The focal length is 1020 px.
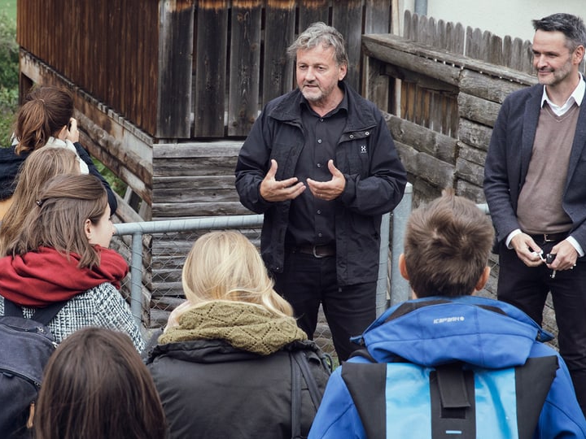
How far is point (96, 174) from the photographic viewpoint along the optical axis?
5058 mm

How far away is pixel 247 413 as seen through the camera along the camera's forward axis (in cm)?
305

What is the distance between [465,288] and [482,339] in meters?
0.28

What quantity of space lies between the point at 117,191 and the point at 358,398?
1093 cm

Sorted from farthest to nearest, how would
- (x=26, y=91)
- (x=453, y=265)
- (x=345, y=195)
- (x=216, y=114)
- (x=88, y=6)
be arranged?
(x=26, y=91), (x=88, y=6), (x=216, y=114), (x=345, y=195), (x=453, y=265)

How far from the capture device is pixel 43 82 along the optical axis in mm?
13431

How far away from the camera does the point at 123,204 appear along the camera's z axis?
34.5 feet

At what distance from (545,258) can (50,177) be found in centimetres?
246

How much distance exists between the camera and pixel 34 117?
4997 mm

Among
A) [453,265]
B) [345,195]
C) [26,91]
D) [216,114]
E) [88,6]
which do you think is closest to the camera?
[453,265]

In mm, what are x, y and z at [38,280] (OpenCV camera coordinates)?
(-858, 207, 3409)

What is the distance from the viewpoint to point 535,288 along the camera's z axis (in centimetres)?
524

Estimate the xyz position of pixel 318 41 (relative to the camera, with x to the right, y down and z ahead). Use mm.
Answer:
(128, -892, 5094)

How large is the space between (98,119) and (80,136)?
3.31 feet

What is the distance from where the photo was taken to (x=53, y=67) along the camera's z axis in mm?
13009

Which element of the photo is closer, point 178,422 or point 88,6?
point 178,422

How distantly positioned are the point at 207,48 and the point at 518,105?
379 cm

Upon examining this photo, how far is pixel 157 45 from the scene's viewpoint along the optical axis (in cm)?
833

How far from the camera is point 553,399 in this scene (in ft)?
9.12

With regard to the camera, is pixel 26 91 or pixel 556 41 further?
pixel 26 91

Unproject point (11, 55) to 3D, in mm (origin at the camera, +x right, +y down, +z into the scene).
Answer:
(-5702, -3327, 20468)

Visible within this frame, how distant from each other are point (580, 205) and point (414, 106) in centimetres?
380

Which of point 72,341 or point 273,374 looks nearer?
point 72,341
